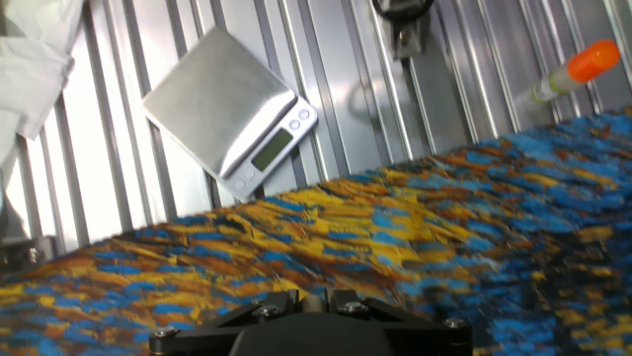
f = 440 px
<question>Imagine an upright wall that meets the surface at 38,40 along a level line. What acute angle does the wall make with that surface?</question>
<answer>86°.</answer>
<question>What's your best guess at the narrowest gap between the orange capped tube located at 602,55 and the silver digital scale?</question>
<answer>182 mm.</answer>
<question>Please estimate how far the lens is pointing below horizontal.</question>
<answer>84°.</answer>
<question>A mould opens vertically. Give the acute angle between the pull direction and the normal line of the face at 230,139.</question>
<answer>2°.</answer>
